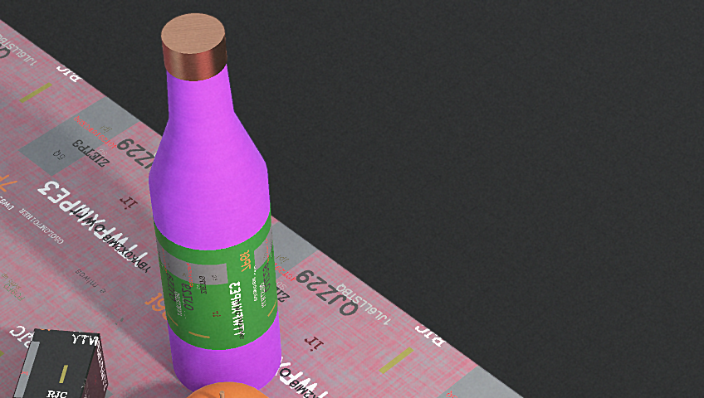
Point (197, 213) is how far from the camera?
40.4 in

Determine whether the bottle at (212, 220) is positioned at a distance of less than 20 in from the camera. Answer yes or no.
no

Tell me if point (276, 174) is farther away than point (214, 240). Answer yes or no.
yes

